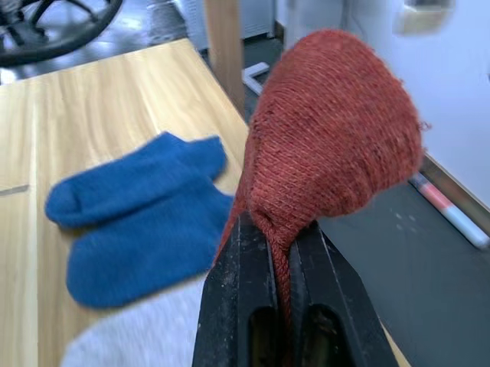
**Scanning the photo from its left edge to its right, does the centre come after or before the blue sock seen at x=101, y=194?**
after

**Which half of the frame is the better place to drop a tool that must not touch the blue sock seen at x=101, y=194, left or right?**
right

